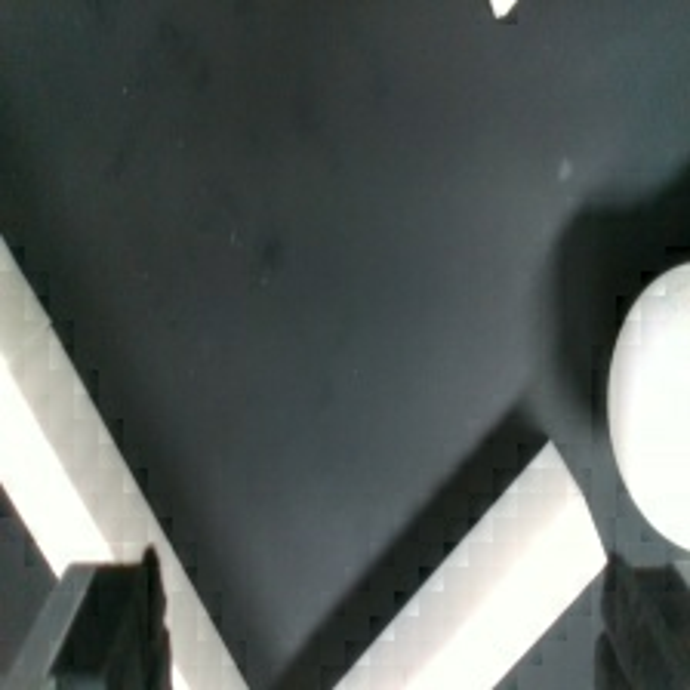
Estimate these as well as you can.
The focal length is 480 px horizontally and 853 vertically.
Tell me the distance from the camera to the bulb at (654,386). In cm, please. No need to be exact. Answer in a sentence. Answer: The distance from the camera to the bulb at (654,386) is 17 centimetres.
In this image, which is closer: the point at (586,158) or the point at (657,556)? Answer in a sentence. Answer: Out of the point at (586,158) and the point at (657,556), closest to the camera is the point at (586,158).
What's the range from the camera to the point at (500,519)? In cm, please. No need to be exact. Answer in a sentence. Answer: The point at (500,519) lies at roughly 21 centimetres from the camera.
